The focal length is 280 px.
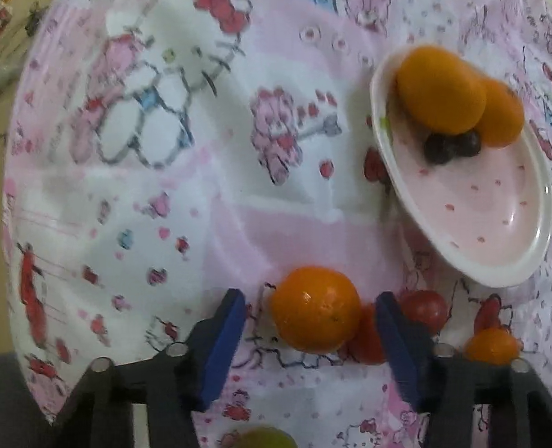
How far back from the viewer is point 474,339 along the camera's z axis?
149 mm

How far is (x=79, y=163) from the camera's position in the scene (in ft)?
0.385

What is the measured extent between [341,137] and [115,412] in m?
0.159

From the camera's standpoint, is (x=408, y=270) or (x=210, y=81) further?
(x=408, y=270)

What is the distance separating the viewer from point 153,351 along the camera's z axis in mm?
116

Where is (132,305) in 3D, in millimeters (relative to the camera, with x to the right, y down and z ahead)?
(-70, 38, 116)

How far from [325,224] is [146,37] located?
0.158 meters

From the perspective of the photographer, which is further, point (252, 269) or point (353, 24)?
point (353, 24)

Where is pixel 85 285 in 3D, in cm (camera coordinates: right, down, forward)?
(-9.5, 2.9, 11.1)

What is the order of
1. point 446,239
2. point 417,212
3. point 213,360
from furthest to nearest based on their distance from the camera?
point 446,239, point 417,212, point 213,360

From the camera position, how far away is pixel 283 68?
0.464 feet

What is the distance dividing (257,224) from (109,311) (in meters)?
0.088

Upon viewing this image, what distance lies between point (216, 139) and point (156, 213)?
4.8 centimetres

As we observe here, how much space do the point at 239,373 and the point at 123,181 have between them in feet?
0.359

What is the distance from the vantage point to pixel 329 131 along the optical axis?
14.5 centimetres

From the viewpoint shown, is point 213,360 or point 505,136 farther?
point 505,136

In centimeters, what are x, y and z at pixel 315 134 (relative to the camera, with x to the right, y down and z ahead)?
(2.1, -4.8, 14.3)

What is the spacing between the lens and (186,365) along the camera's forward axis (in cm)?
7.4

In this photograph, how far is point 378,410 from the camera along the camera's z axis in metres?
0.137

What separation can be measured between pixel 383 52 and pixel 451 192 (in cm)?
11.6

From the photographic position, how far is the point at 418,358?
0.223 feet

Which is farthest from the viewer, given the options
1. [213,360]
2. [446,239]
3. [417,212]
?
[446,239]

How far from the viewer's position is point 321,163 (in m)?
0.144
